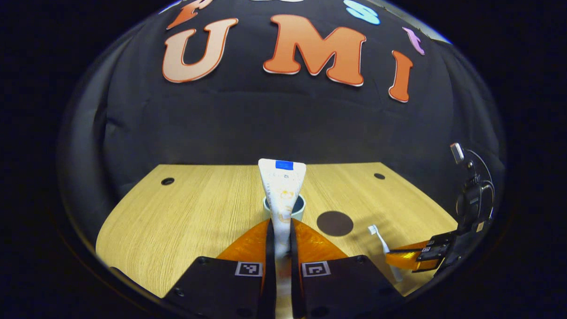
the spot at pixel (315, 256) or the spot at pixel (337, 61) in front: spot at pixel (315, 256)
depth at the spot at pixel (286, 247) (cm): 9.1
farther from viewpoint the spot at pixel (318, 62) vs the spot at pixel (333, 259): spot at pixel (318, 62)
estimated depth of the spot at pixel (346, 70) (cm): 17.0
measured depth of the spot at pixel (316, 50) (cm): 15.0
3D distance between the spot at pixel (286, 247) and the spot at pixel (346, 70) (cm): 25.3
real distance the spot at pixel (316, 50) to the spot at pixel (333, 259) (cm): 25.3
